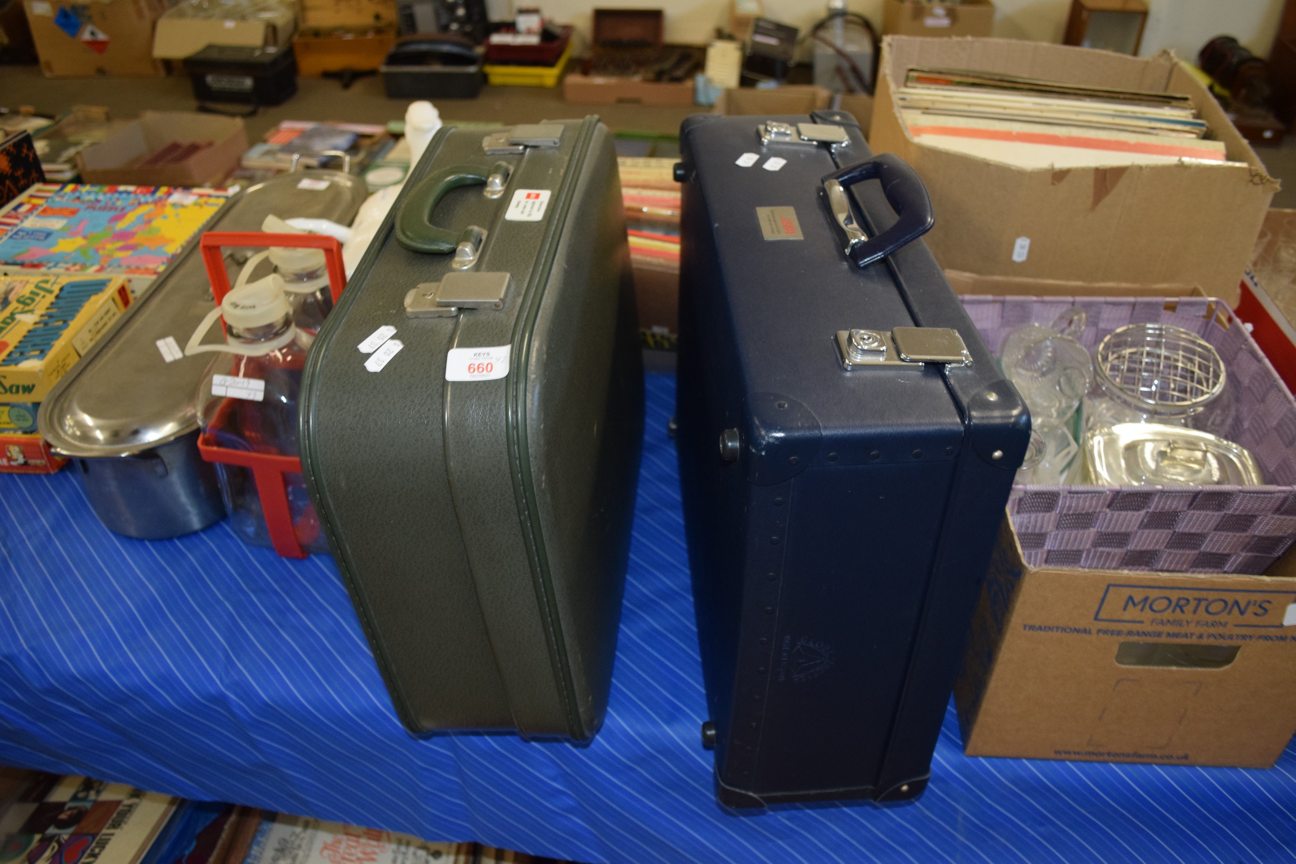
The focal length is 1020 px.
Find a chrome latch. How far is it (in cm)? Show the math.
Location: (901, 347)
Endpoints: (837, 347), (966, 346)
Size in the image = √((966 - 837)² + (347 - 346)²) = 129 px
Real size ≈ 8.3 cm
Distance from the camera = focal length × real size / size in the image = 1020 × 8.3 / 129 = 65.6 cm
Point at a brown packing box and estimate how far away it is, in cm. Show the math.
Location: (1080, 200)
Endpoints: (874, 118), (1255, 235)
Size in the image = √((1255 - 874)² + (235 - 118)²) = 399 px
Real size ≈ 40.4 cm
Distance from the camera = focal length × real size / size in the image = 1020 × 40.4 / 399 = 103.3 cm
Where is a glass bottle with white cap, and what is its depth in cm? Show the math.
Location: (257, 403)
Endpoints: (246, 271), (270, 545)
Size in the image = √((270 - 246)² + (545 - 271)²) = 275 px
Real size ≈ 24.4 cm
Distance from the camera = focal length × real size / size in the image = 1020 × 24.4 / 275 = 90.5 cm
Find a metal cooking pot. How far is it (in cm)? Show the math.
Location: (162, 382)
Endpoints: (95, 512), (292, 173)
Size in the image = √((292 - 95)² + (512 - 173)²) = 392 px
Real size ≈ 37.3 cm
Distance from the camera = focal length × real size / size in the image = 1020 × 37.3 / 392 = 97.1 cm
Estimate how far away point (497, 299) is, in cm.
71.2
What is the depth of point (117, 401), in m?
0.93
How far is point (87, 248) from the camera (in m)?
1.26
